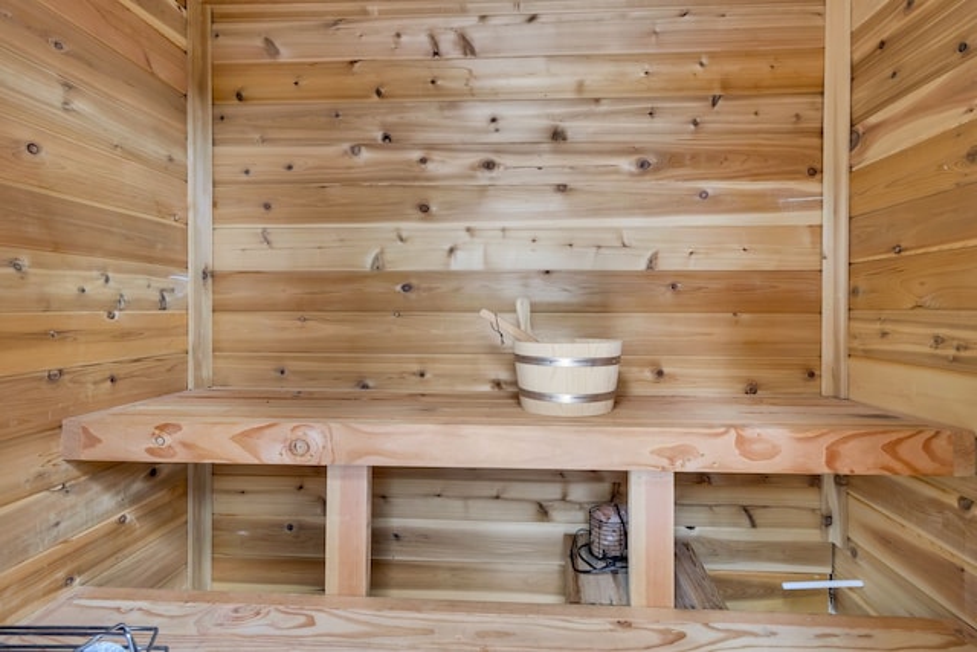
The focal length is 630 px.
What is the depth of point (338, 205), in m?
1.861
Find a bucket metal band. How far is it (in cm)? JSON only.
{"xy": [567, 361], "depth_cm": 143.2}
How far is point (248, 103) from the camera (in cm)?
188.0
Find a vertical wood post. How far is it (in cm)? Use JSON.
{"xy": [651, 538], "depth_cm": 138.7}
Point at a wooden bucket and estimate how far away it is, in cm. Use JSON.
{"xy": [568, 376], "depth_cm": 143.4}
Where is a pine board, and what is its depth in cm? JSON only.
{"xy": [516, 432], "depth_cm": 135.4}
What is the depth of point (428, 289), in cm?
184.4
